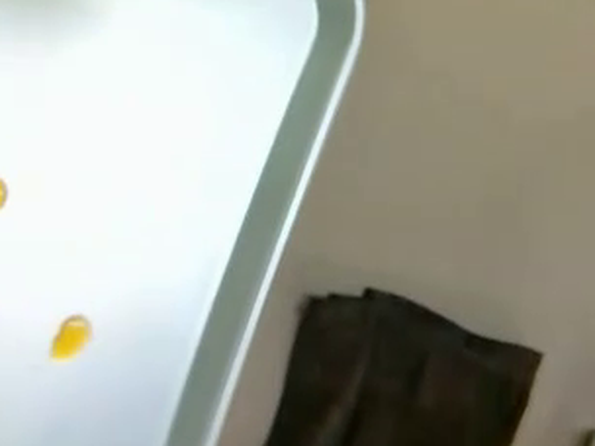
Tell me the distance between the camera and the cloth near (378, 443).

Roughly 15.8 inches.

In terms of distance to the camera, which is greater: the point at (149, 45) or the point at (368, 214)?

The point at (368, 214).

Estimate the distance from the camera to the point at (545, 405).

The camera is 17.9 inches from the point at (545, 405).

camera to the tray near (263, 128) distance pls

14.1 inches or so.

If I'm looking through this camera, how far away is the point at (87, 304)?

The depth is 13.4 inches.

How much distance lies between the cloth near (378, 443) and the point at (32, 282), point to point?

Somewhere around 8.3 inches.

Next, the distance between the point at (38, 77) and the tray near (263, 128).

It comes to 4.5 inches.

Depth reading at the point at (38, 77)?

About 12.6 inches from the camera.

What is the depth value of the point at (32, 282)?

Roughly 13.0 inches.

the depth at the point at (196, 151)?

I'd estimate 13.8 inches.

